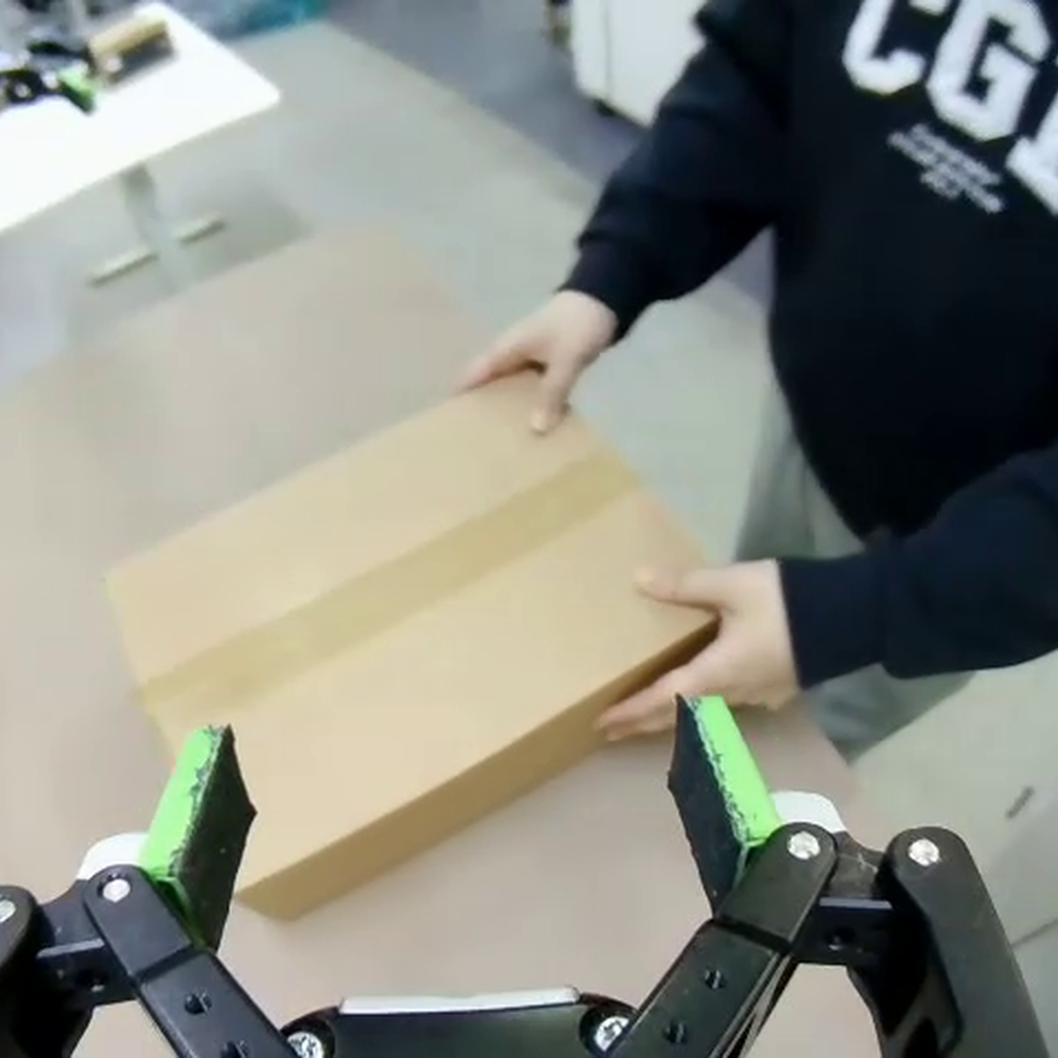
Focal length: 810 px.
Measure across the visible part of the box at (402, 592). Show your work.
True size ~ 26.2 cm
Opposite edges: (333, 455), (509, 800)
Size in pixels = sqrt((509 - 333)**2 + (800 - 455)**2) = 387 px
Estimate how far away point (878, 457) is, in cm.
52.4
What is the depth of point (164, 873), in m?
0.103
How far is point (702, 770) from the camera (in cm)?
11.6
